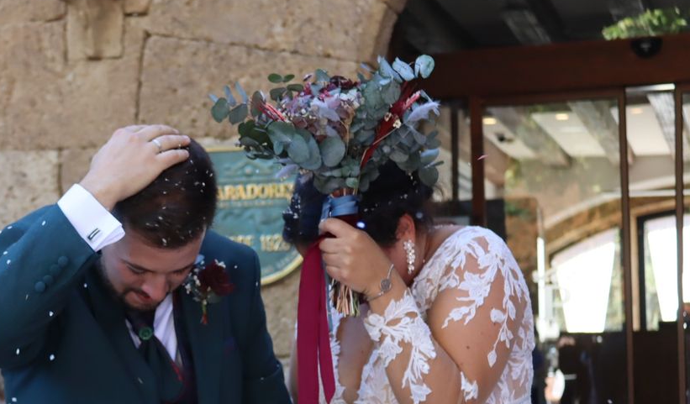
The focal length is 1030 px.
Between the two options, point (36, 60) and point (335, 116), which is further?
point (36, 60)

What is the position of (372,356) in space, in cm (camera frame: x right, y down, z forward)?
(7, 42, 278)

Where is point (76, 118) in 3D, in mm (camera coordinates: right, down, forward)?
(-1225, -384, 4673)

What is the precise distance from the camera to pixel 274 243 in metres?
4.48

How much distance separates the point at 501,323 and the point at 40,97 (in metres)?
2.98

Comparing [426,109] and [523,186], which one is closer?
[426,109]

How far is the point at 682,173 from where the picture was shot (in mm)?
5095

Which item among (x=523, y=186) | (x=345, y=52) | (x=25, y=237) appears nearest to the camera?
(x=25, y=237)

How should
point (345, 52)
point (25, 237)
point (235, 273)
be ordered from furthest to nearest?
point (345, 52) → point (235, 273) → point (25, 237)

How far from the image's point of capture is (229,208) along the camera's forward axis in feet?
14.8

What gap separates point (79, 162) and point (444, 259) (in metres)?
2.56

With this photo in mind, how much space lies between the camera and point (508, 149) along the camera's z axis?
5.28 metres

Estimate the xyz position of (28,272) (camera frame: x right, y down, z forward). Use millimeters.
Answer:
(-633, 141, 2044)

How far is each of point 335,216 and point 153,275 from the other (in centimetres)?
46

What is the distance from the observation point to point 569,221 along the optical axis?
5.41 meters

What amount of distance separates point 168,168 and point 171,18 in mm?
2526

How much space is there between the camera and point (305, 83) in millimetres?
2442

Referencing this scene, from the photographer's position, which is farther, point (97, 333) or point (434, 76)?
point (434, 76)

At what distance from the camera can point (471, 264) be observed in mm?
2525

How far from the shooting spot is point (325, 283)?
2.56m

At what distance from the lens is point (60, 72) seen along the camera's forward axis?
15.4 feet

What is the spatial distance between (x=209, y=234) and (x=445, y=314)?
0.72m

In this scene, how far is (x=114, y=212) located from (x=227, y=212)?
90.9 inches
